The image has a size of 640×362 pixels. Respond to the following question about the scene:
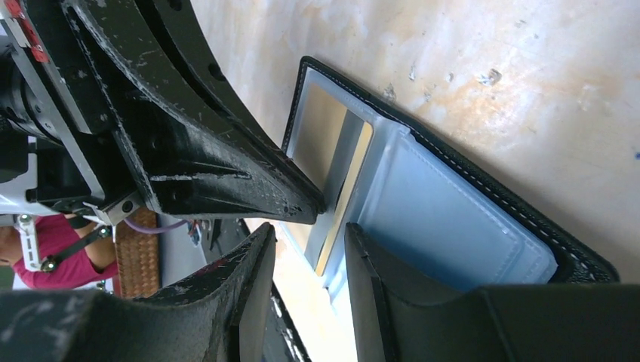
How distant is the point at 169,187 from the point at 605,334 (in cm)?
16.8

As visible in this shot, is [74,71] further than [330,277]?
No

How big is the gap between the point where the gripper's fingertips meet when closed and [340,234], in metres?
0.014

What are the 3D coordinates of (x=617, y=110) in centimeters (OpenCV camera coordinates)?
(6.8, -1.7, 7.4)

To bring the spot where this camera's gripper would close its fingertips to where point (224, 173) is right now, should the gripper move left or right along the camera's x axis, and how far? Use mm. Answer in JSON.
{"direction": "left", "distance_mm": 40}

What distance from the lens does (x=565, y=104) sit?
0.269ft

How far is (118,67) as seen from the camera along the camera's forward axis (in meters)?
0.120

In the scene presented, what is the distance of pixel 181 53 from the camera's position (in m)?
0.138

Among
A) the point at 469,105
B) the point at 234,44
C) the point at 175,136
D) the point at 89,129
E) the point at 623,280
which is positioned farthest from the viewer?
the point at 234,44

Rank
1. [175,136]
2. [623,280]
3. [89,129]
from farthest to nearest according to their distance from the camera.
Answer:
[175,136]
[89,129]
[623,280]

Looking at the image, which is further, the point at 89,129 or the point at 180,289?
the point at 89,129

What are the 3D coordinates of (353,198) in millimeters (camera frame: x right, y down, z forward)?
(14, 7, 141)

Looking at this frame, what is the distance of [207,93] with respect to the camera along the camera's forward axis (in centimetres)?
14.4

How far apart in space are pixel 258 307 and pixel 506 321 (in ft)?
0.274

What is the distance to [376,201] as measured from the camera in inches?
5.24

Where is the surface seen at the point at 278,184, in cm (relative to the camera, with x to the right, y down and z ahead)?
(-1.9, 0.0, 14.4)

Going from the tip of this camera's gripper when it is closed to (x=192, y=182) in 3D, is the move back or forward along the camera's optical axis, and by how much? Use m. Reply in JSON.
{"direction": "forward", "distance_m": 0.018}

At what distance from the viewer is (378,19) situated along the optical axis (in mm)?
136

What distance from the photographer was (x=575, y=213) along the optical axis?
82 millimetres

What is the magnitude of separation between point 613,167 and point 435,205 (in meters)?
0.046

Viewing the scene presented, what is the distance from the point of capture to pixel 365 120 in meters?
0.132

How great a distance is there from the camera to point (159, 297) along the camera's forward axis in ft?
0.226

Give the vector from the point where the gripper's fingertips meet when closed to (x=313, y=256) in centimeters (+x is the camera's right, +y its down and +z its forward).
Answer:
(0.0, 1.9, 2.6)

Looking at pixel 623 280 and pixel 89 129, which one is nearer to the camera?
pixel 623 280

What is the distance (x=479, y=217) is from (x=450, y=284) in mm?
24

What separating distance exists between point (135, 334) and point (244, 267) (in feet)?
0.175

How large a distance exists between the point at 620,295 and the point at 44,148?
1.281 ft
